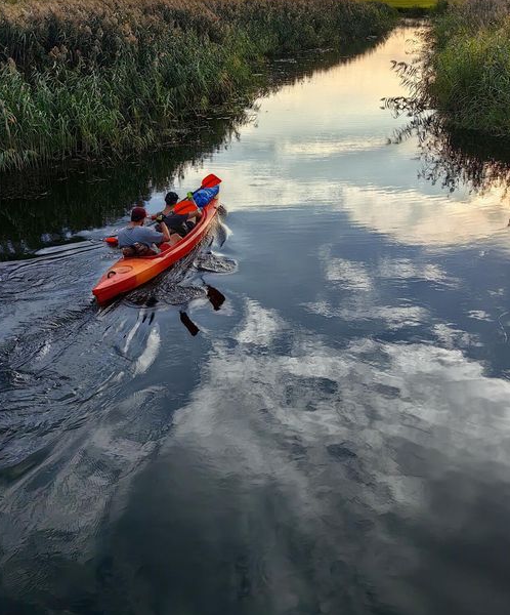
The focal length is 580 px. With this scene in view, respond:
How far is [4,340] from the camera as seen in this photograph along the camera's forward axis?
633cm

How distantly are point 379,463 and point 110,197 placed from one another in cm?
828

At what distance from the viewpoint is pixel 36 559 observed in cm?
413

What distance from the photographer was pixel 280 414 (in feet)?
17.9

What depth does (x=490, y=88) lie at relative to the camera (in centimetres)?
1527

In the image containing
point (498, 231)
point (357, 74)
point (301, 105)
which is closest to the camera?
point (498, 231)

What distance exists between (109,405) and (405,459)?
8.96ft

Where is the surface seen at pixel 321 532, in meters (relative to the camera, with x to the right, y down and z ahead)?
(0.48, 1.64, 4.32)

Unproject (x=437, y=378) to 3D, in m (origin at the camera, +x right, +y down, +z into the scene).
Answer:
(1.86, 0.72, 5.93)

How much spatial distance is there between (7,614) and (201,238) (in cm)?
619

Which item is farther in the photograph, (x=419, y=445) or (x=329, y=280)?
(x=329, y=280)

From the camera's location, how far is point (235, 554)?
4185 millimetres

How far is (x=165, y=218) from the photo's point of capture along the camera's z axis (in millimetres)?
8968

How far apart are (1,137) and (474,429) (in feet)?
33.3

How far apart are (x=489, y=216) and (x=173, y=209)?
18.6ft

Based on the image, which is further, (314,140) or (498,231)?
(314,140)

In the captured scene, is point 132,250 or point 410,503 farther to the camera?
point 132,250

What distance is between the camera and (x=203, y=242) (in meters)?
9.24

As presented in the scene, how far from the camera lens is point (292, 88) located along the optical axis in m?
22.3

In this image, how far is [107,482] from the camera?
476cm

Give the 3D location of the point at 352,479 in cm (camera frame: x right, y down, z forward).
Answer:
(79, 138, 476)

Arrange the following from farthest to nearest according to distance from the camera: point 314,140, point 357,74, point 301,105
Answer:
1. point 357,74
2. point 301,105
3. point 314,140

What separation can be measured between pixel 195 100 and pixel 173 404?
44.8 feet
